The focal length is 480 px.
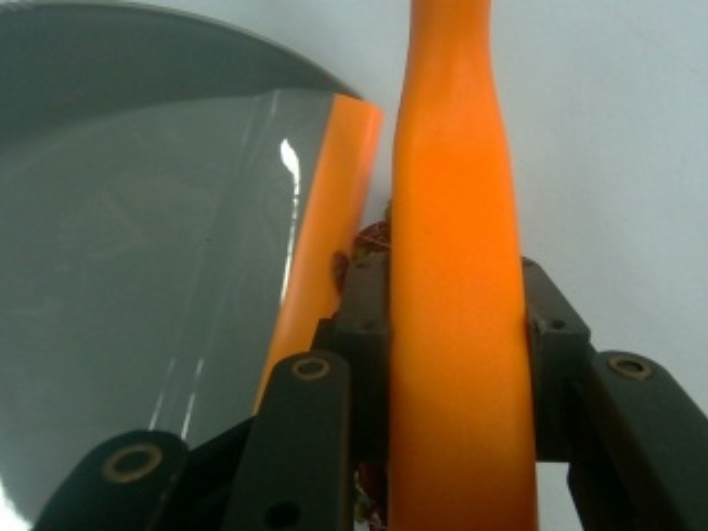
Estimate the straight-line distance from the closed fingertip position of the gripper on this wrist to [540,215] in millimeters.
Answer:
62

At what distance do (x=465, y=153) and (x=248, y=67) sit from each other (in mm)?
95

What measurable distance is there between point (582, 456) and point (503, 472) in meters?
0.013

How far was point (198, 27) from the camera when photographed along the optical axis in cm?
14.6

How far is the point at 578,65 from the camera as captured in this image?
16.5 cm

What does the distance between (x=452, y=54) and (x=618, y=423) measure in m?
0.075

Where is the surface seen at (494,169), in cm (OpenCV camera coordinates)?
(2.7, -1.8, 8.9)

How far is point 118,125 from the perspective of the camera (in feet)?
0.557

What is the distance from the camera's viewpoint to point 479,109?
93 mm

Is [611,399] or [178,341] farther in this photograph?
[178,341]

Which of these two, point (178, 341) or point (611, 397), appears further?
point (178, 341)

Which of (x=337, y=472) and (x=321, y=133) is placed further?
(x=321, y=133)

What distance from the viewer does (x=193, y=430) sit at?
143mm

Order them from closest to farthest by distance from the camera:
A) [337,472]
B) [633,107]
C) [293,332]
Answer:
[337,472], [293,332], [633,107]

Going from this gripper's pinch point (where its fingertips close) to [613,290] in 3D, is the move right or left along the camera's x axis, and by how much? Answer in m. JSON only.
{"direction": "right", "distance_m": 0.062}

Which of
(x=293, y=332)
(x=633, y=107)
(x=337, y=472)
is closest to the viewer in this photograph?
(x=337, y=472)

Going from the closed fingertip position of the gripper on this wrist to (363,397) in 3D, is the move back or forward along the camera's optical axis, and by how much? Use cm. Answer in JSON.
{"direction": "back", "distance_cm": 3.3}

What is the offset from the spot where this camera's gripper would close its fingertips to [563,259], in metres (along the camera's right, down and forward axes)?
(0.047, -0.008, 0.035)

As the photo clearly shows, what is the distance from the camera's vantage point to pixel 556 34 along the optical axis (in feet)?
0.553

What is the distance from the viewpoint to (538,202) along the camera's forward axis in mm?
152

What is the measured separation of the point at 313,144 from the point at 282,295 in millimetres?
51

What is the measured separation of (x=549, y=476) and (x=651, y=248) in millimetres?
79

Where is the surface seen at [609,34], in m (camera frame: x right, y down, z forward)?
(0.093, -0.085, 0.167)

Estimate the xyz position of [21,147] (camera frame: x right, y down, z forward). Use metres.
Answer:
(-0.109, -0.039, 0.167)

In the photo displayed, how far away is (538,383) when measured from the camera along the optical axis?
0.075 metres

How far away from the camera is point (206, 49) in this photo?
151 millimetres

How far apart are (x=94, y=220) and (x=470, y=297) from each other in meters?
0.134
